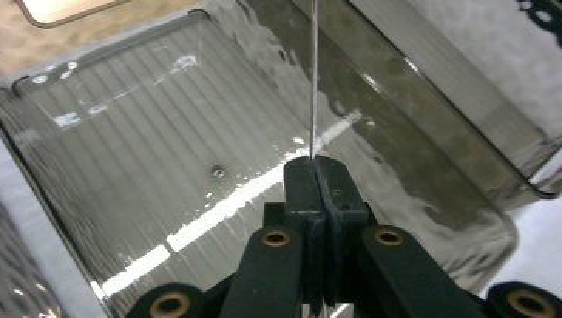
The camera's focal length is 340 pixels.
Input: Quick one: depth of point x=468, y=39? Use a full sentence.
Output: Measured from the camera, point x=468, y=39 is 30.0cm away.
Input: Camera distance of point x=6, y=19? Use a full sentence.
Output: Point x=6, y=19 has a depth from the camera of 19.3cm.
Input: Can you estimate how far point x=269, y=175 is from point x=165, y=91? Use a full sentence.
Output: Measured point to point, point x=165, y=91 and point x=269, y=175 are 9.5cm apart.
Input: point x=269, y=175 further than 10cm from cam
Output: yes
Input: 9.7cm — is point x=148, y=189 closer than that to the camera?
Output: no
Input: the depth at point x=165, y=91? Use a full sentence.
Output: The camera is separated from point x=165, y=91 by 23.8cm.
